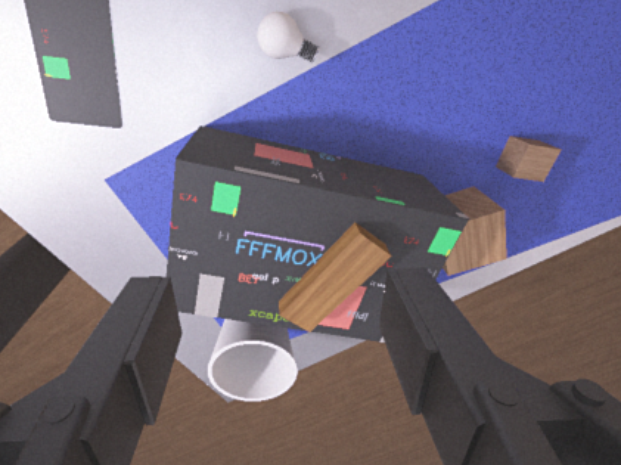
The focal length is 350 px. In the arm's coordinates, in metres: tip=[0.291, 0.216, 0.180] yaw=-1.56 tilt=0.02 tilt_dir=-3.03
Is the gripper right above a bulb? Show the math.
Bulb: pixel (283, 39)
Where the gripper would land: (274, 133)
Error right in the image ≈ 0.008 m
Error up in the image ≈ 0.065 m
Image right, in the arm's axes = (cos(yaw), sin(yaw)) = (cos(-1.56), sin(-1.56)) = (0.011, -1.000)
Image up, in the arm's axes = (-sin(yaw), cos(yaw)) = (1.000, 0.011)
Move = error right × image right + error up × image up = 0.008 × (0.011, -1.000) + 0.065 × (1.000, 0.011) = (0.065, -0.007) m
Target = tip + move = (0.291, 0.216) + (0.065, -0.007) = (0.356, 0.209) m
Distance to move = √(0.065² + (-0.007)²) = 0.065 m
Lined up (within 0.02 m)? 0.065 ≥ 0.02, so no
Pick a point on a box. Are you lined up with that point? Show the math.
Box: pixel (288, 225)
Where the gripper would land: (274, 133)
Error right in the image ≈ 0.007 m
Error up in the image ≈ -0.037 m
Image right, in the arm's axes = (cos(yaw), sin(yaw)) = (cos(-1.56), sin(-1.56)) = (0.011, -1.000)
Image up, in the arm's axes = (-sin(yaw), cos(yaw)) = (1.000, 0.011)
Move = error right × image right + error up × image up = 0.007 × (0.011, -1.000) + (-0.037) × (1.000, 0.011) = (-0.037, -0.007) m
Target = tip + move = (0.291, 0.216) + (-0.037, -0.007) = (0.254, 0.209) m
Distance to move = √((-0.037)² + (-0.007)²) = 0.038 m
Lined up (within 0.02 m)? 0.038 ≥ 0.02, so no
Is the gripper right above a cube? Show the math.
Cube: pixel (478, 232)
Where the gripper would land: (274, 133)
Error right in the image ≈ 0.155 m
Error up in the image ≈ -0.067 m
Image right, in the arm's axes = (cos(yaw), sin(yaw)) = (cos(-1.56), sin(-1.56)) = (0.011, -1.000)
Image up, in the arm's axes = (-sin(yaw), cos(yaw)) = (1.000, 0.011)
Move = error right × image right + error up × image up = 0.155 × (0.011, -1.000) + (-0.067) × (1.000, 0.011) = (-0.065, -0.156) m
Target = tip + move = (0.291, 0.216) + (-0.065, -0.156) = (0.226, 0.060) m
Distance to move = √((-0.065)² + (-0.156)²) = 0.169 m
Lined up (within 0.02 m)? 0.169 ≥ 0.02, so no
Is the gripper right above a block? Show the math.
Block: pixel (334, 278)
Where the gripper would land: (274, 133)
Error right in the image ≈ 0.035 m
Error up in the image ≈ -0.069 m
Image right, in the arm's axes = (cos(yaw), sin(yaw)) = (cos(-1.56), sin(-1.56)) = (0.011, -1.000)
Image up, in the arm's axes = (-sin(yaw), cos(yaw)) = (1.000, 0.011)
Move = error right × image right + error up × image up = 0.035 × (0.011, -1.000) + (-0.069) × (1.000, 0.011) = (-0.069, -0.036) m
Target = tip + move = (0.291, 0.216) + (-0.069, -0.036) = (0.222, 0.180) m
Distance to move = √((-0.069)² + (-0.036)²) = 0.078 m
Lined up (within 0.02 m)? 0.078 ≥ 0.02, so no
